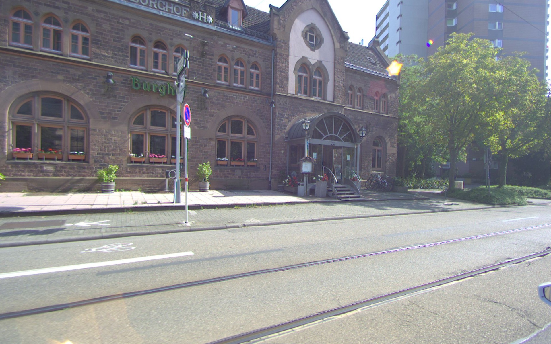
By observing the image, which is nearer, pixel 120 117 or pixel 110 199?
pixel 110 199

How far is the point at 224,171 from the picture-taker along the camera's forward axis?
48.9 ft

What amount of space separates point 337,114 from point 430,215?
6851 mm

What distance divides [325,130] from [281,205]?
18.2 ft

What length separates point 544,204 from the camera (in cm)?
1623

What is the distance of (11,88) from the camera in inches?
417

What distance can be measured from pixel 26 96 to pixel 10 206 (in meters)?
5.15

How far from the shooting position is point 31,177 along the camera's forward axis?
11.0 metres

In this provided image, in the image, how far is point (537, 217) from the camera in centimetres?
1068

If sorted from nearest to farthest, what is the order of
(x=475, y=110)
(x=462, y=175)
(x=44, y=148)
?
(x=44, y=148)
(x=475, y=110)
(x=462, y=175)

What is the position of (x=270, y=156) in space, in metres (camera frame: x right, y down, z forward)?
(-0.40, -0.98, 16.02)

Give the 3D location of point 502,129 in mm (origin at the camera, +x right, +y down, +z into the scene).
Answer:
(17166, -3268, 21593)

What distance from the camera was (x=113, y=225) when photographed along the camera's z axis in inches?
292

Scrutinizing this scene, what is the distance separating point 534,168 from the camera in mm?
39113

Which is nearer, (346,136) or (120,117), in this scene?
(120,117)

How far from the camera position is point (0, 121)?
10.5m

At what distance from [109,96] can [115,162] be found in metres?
2.74

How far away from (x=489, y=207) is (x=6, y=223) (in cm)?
1960

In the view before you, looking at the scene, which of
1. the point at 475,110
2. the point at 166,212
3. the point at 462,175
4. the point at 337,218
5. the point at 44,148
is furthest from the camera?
the point at 462,175

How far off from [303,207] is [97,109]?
376 inches

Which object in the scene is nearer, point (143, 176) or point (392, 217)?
point (392, 217)

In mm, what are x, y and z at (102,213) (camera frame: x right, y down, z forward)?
(-5288, 1152, 8541)

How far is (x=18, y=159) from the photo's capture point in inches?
426
